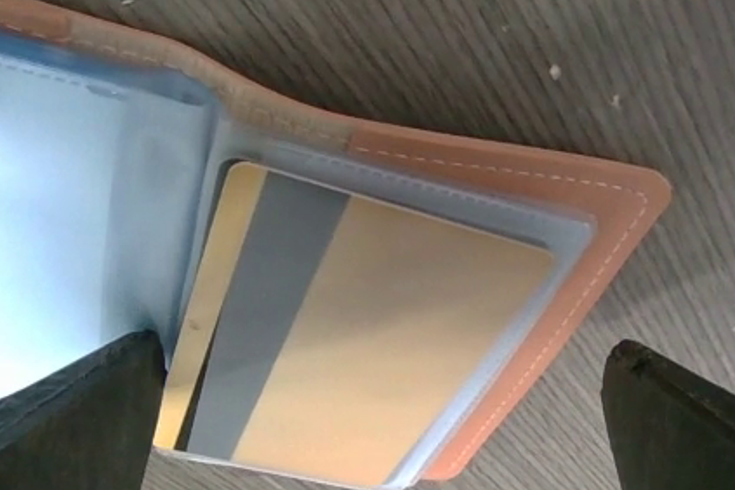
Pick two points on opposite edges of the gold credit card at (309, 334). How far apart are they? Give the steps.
Physical span ~ 5.5 cm
Endpoints: (190, 300), (467, 380)
Span in pixels = sqrt((467 - 190)**2 + (380 - 300)**2) = 288 px
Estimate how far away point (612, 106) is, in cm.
11.8
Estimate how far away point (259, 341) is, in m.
0.137
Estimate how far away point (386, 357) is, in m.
0.141
